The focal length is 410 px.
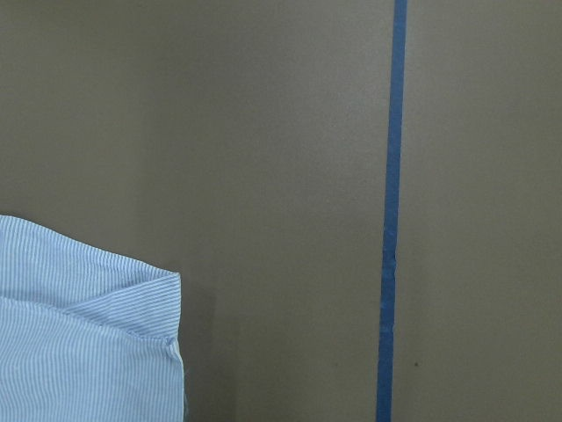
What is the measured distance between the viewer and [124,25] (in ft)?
1.101

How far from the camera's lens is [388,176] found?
0.999ft

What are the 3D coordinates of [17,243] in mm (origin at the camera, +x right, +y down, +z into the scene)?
(-196, 25, 300)

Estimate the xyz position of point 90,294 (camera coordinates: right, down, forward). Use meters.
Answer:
(-0.139, 0.061, 0.294)

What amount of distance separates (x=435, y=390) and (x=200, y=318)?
0.169m

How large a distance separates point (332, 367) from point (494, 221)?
0.516 feet

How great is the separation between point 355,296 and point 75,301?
20.1 centimetres

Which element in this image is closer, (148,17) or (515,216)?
(515,216)

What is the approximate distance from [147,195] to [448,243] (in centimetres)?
22.5

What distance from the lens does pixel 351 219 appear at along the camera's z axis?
0.980 feet

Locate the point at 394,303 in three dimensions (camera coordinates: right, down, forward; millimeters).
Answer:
(79, 66, 286)

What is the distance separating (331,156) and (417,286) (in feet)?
0.372

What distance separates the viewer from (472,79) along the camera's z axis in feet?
1.041

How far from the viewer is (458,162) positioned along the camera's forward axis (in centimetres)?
30.5

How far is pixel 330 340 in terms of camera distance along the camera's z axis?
283mm

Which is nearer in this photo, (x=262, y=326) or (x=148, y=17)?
(x=262, y=326)

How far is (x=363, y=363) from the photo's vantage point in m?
0.279

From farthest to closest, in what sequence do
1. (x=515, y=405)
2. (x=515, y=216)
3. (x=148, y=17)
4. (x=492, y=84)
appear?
(x=148, y=17) > (x=492, y=84) > (x=515, y=216) > (x=515, y=405)

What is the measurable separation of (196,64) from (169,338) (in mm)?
211

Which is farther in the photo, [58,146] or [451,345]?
[58,146]

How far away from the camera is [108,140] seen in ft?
1.037

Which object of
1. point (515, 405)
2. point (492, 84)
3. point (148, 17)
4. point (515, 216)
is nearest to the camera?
point (515, 405)

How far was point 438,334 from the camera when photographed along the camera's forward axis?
0.282m
